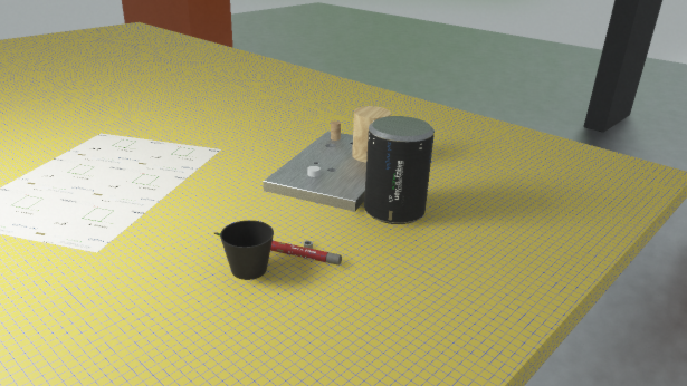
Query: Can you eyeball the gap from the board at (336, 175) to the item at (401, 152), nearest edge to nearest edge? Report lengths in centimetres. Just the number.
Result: 0.5
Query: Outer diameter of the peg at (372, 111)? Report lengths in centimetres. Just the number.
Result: 5.0
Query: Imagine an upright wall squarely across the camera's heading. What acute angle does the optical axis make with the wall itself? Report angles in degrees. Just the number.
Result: 63
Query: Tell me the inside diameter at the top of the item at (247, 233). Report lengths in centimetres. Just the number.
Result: 4.9
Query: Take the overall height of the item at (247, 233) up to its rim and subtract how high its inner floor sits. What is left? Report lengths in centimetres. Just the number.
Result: 3.8
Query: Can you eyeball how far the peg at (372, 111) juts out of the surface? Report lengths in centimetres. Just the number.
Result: 6.5
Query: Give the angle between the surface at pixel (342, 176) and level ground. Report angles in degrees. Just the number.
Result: 0
